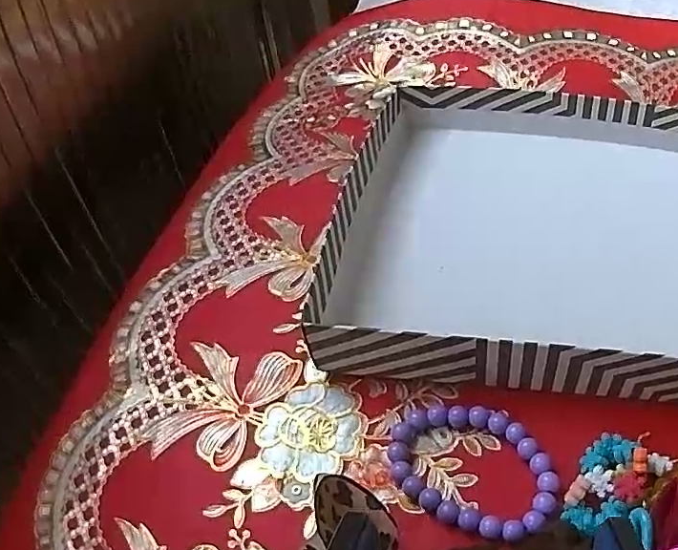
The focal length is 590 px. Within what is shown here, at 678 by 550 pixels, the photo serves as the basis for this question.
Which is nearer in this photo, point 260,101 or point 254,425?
point 254,425

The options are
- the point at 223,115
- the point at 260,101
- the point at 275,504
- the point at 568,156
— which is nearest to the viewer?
the point at 275,504

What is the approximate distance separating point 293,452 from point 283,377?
0.140 feet

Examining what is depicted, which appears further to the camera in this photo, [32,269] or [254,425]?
[32,269]

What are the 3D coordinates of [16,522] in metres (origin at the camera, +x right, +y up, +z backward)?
(-0.180, -0.116, -0.262)

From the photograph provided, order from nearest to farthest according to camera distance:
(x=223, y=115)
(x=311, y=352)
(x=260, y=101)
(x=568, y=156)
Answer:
1. (x=311, y=352)
2. (x=568, y=156)
3. (x=260, y=101)
4. (x=223, y=115)

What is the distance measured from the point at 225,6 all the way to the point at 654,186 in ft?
1.720

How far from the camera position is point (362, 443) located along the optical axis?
25.5cm

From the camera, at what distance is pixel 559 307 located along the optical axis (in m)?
0.288

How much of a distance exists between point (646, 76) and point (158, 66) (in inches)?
17.75

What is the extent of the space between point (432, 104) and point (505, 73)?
0.093m

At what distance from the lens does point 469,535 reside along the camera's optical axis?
8.43 inches

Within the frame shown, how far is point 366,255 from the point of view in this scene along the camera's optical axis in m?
0.330

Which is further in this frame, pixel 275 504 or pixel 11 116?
pixel 11 116

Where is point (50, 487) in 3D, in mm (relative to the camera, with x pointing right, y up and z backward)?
(-159, -100, -273)

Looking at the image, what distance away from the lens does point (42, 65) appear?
410mm

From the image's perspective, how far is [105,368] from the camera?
1.056 ft

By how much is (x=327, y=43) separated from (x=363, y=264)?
1.000 feet

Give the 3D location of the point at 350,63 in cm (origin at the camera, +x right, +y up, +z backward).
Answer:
(0.3, 19.0, -50.9)

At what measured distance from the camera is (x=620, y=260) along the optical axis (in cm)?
30.5

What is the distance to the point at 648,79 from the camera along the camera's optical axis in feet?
1.375

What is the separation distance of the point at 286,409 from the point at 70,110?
342 millimetres

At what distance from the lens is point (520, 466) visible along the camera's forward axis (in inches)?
9.12
